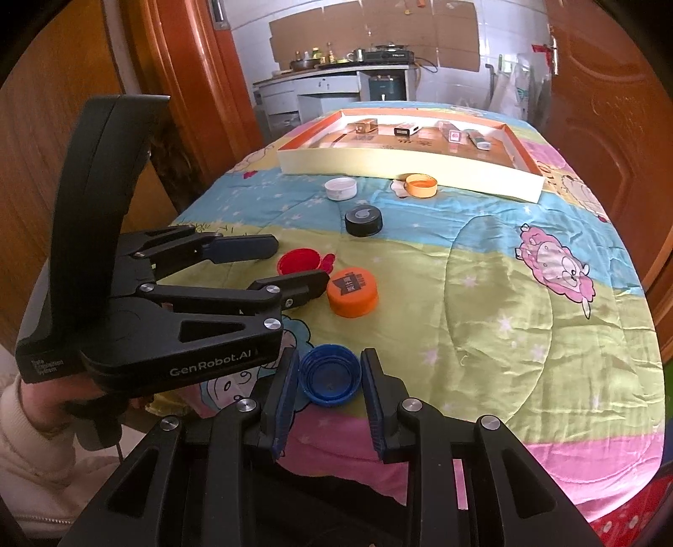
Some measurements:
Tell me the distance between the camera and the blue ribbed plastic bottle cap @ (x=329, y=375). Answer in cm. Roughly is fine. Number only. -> 12
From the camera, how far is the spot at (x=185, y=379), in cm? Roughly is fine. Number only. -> 8
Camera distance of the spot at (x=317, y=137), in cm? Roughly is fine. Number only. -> 35
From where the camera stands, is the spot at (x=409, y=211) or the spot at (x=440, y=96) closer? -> spot at (x=409, y=211)
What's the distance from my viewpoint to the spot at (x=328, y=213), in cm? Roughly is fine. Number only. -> 22
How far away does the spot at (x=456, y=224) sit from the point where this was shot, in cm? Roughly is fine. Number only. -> 19
